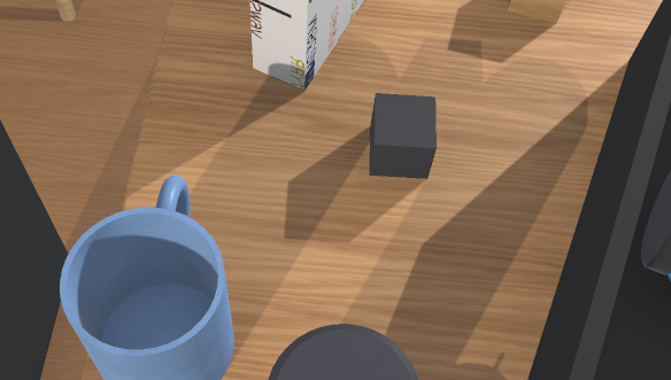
shallower of the mug at 152,302 and the spot at pixel 517,102: the mug at 152,302
shallower of the spot at pixel 86,238 and the spot at pixel 344,231: the spot at pixel 86,238
shallower of the spot at pixel 100,233 and the spot at pixel 251,297: the spot at pixel 100,233
camera-to-spot at pixel 113,293 distance: 490 mm
the spot at pixel 535,201 depth (from camera): 558 mm
point-to-point distance the spot at pixel 86,238–the mug at 152,302: 91 mm
